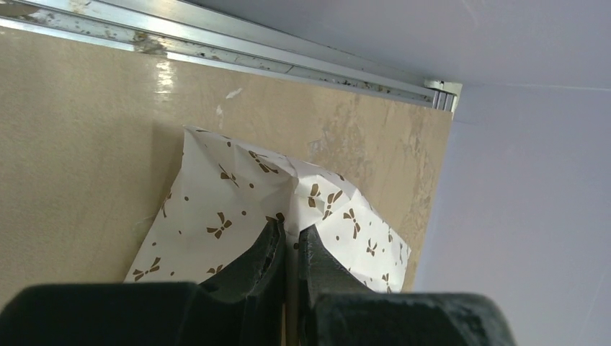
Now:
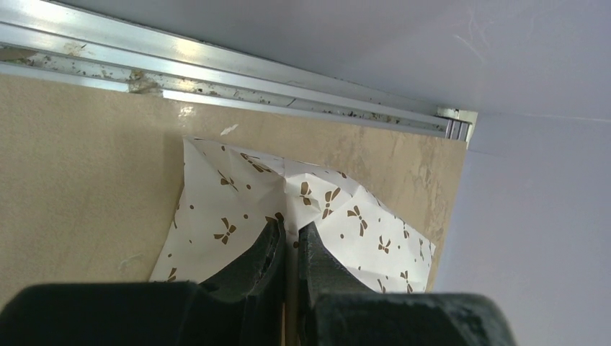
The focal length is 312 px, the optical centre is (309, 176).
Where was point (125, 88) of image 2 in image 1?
[131, 48]
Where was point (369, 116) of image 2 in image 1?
[362, 85]
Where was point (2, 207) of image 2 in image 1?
[20, 166]
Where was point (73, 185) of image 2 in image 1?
[87, 145]
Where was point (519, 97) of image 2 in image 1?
[504, 64]
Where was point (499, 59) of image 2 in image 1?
[493, 21]
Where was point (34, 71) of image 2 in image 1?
[39, 27]
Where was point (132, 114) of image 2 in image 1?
[141, 75]
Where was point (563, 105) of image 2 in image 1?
[544, 72]
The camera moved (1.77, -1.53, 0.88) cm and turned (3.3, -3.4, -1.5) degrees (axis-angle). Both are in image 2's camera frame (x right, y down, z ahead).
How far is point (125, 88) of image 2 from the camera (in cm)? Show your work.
Match in image 1: (131, 48)
Lens distortion: small
Without the rotation = (131, 48) rotated by (-3.3, 3.4, 1.5) degrees = (161, 68)
Parallax in x = 161 - 125 = 36 px
Pixels from centre = 161 - 309 = -148 px
Depth = (focal length * move right - pixels from centre * move ahead) / parallax = (312 * 1.77 - (-148) * 0.88) / 36 = (552.24 - (-130.24)) / 36 = 682.48 / 36 = 19.0 cm
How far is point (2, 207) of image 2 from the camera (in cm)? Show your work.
Match in image 1: (20, 166)
Lens distortion: small
Without the rotation = (20, 166) rotated by (-3.3, 3.4, 1.5) degrees = (53, 177)
Parallax in x = 53 - 2 = 51 px
Pixels from centre = 53 - 309 = -256 px
Depth = (focal length * move right - pixels from centre * move ahead) / parallax = (312 * 1.77 - (-256) * 0.88) / 51 = (552.24 - (-225.28)) / 51 = 777.52 / 51 = 15.2 cm
